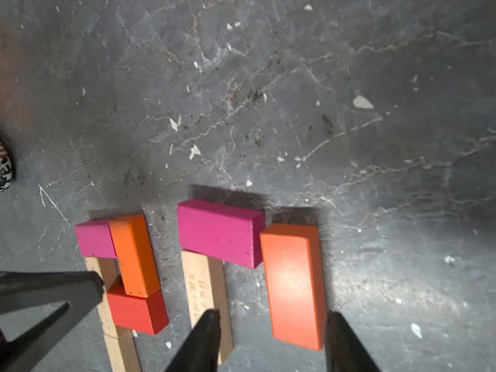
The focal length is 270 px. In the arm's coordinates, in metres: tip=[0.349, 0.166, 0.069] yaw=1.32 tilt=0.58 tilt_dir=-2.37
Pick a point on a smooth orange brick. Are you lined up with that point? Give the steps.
Smooth orange brick: pixel (294, 287)
Spot straight below the gripper: (333, 249)
Error right in the picture ≈ -0.016 m
Error up in the picture ≈ -0.019 m
Picture right, in the arm's axes = (cos(yaw), sin(yaw)) = (cos(1.32), sin(1.32)) = (0.248, 0.969)
Picture up, in the arm's axes = (-sin(yaw), cos(yaw)) = (-0.969, 0.248)
Move = error right × picture right + error up × picture up = -0.016 × (0.248, 0.969) + (-0.019) × (-0.969, 0.248) = (0.014, -0.020) m
New position = tip + move = (0.349, 0.166) + (0.014, -0.020) = (0.363, 0.146) m
Length of the move = √(0.014² + (-0.020)²) = 0.024 m
Lined up (within 0.02 m)? 0.024 ≥ 0.02, so no
